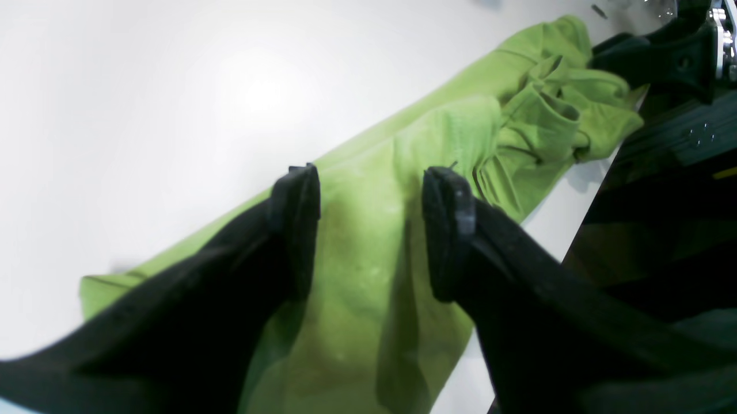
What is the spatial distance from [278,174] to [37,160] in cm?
9.4

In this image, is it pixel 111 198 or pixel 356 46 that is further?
pixel 356 46

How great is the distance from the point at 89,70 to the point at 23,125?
0.04 metres

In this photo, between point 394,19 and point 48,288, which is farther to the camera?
point 394,19

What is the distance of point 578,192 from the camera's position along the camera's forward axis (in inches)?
9.32

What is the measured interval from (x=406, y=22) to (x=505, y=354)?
21.8 centimetres

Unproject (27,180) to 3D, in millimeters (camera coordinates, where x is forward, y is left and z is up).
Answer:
(120, 137, 12)

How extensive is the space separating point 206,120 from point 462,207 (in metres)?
0.13

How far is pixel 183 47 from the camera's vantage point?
155mm

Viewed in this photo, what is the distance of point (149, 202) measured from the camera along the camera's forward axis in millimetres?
134

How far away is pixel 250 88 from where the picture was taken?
0.16 metres

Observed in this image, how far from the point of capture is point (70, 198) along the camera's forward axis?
12.4 cm

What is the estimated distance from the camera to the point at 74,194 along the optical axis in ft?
0.41

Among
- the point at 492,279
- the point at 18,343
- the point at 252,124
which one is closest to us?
the point at 492,279

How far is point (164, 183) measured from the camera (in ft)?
0.45

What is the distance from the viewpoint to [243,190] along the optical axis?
0.15 meters

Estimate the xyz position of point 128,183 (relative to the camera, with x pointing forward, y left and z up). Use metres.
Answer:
(0.133, 0.106, 0.011)

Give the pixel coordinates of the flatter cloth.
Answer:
[460,126]
